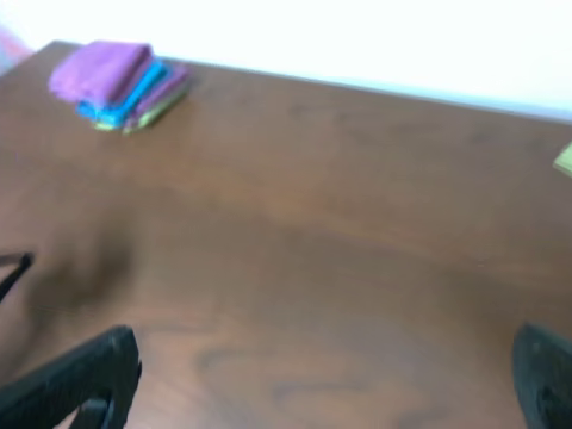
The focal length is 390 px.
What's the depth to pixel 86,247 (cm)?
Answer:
58.5 cm
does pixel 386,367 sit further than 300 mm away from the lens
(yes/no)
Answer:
yes
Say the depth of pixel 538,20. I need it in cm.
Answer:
55.5 cm
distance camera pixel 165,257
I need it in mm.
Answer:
556 mm
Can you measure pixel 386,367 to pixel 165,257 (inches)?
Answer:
13.0 in
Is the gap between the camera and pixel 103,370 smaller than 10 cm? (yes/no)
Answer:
yes
